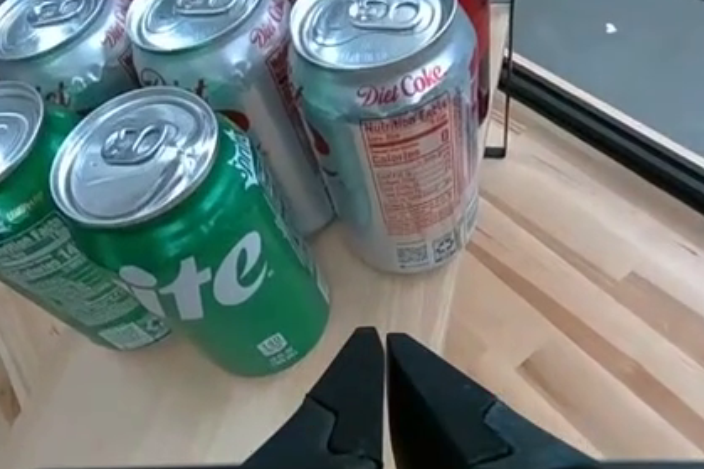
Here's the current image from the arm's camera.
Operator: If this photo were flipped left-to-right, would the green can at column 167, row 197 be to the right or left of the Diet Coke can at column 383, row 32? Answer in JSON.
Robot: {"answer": "right"}
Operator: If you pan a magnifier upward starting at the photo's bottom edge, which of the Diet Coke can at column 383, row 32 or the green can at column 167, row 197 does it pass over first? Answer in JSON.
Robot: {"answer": "the green can"}
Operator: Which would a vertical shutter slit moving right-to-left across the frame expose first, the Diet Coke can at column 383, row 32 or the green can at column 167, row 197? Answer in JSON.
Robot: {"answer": "the Diet Coke can"}
